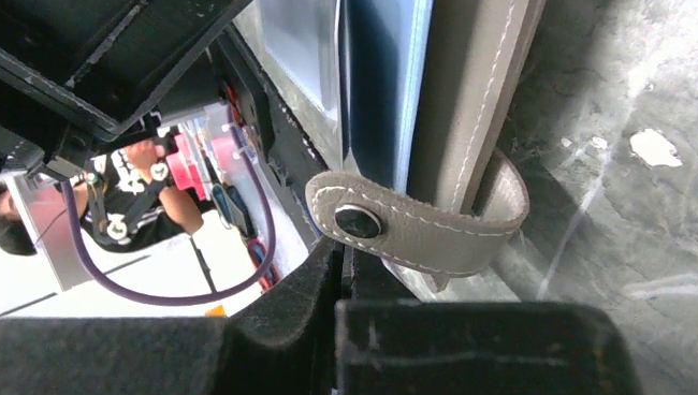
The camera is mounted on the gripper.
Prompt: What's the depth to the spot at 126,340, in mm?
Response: about 34 mm

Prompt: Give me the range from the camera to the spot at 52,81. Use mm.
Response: about 153 mm

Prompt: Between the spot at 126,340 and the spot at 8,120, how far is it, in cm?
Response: about 15.7 cm

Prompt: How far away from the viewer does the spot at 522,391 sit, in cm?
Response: about 3.1 cm

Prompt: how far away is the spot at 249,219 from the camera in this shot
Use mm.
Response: about 698 mm

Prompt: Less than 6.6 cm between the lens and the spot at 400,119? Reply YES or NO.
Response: NO

